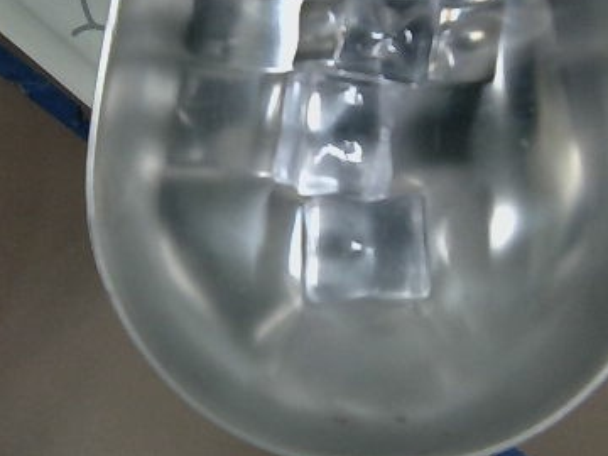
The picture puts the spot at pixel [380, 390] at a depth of 13.7 centimeters.
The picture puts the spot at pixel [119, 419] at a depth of 35.1 centimeters.
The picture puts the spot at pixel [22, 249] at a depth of 32.0 centimeters.
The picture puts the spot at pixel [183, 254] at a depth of 15.1 centimeters.
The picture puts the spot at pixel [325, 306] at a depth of 15.0 centimeters.
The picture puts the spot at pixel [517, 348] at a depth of 14.5 centimeters.
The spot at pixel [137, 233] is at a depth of 15.0 centimeters.
